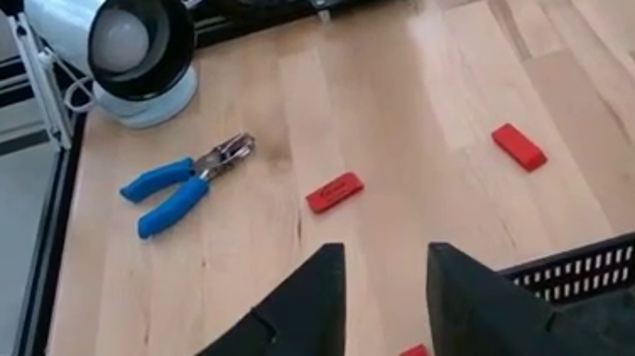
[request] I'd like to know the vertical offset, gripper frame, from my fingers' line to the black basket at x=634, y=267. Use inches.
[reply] Seen from the wrist camera, the black basket sits off the gripper axis vertically, at 5.3 in down.
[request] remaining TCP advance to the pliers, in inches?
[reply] In the pointing direction, the distance still to close between the jaws and the pliers is 15.7 in.
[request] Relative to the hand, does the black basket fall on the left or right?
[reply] To reach the black basket, the hand has to go right.
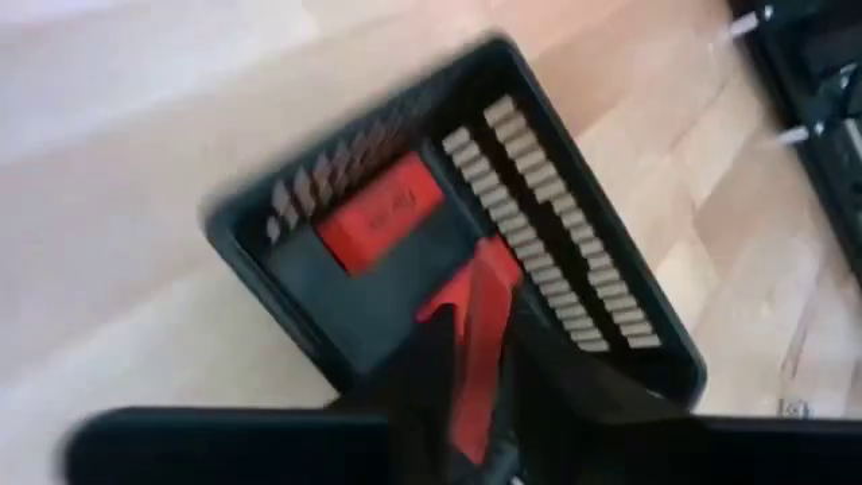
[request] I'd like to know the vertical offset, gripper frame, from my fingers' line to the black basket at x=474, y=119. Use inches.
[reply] Seen from the wrist camera, the black basket sits off the gripper axis vertically, at 1.8 in up.
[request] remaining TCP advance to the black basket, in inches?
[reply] In the pointing direction, the distance still to close between the jaws and the black basket is 3.0 in.
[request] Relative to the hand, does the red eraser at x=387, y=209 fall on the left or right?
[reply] To reach the red eraser at x=387, y=209, the hand has to go left.
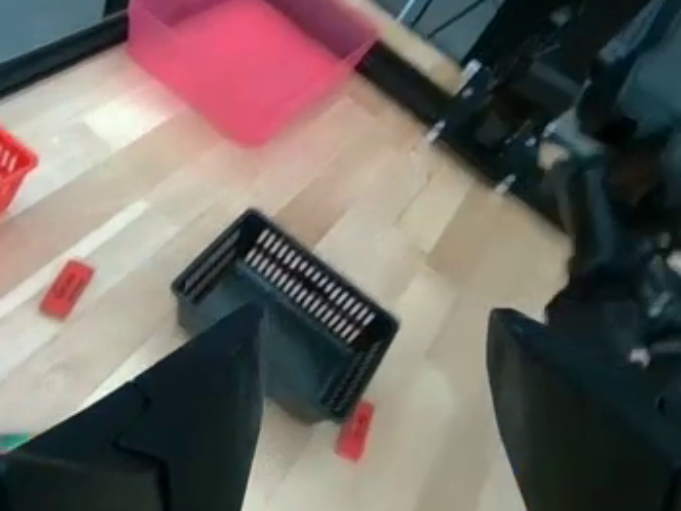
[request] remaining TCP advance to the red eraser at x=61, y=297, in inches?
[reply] In the pointing direction, the distance still to close between the jaws and the red eraser at x=61, y=297 is 12.4 in.
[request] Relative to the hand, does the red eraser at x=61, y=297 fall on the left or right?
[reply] To reach the red eraser at x=61, y=297, the hand has to go left.
